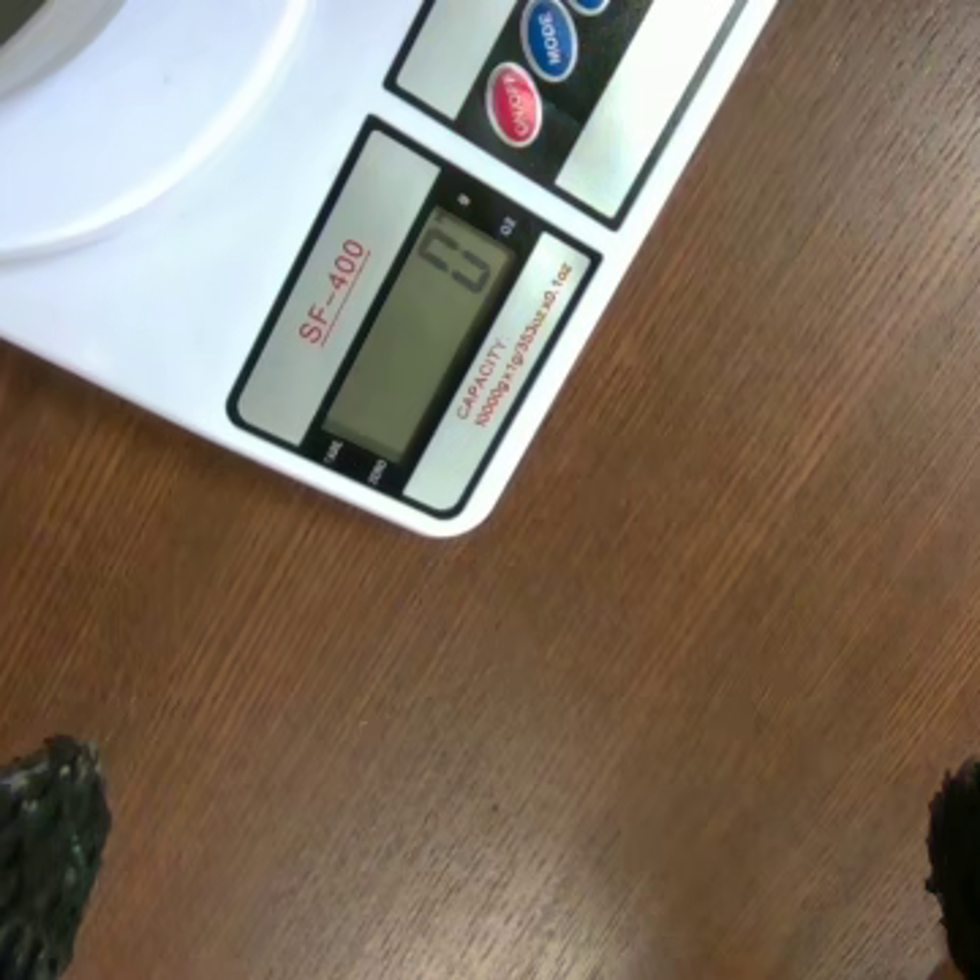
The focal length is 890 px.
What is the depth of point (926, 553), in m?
0.235
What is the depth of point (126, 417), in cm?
20.3
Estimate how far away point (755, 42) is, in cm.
19.8
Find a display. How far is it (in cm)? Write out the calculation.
Position in the image: (445, 287)
Edge pixels: (365, 448), (475, 229)
Apparent size = sqrt((475 - 365)^2 + (448 - 229)^2) = 245 px
Actual size: about 5.2 cm
Depth = focal length * actual size / apparent size = 890 * 5.2 / 245 = 18.9 cm
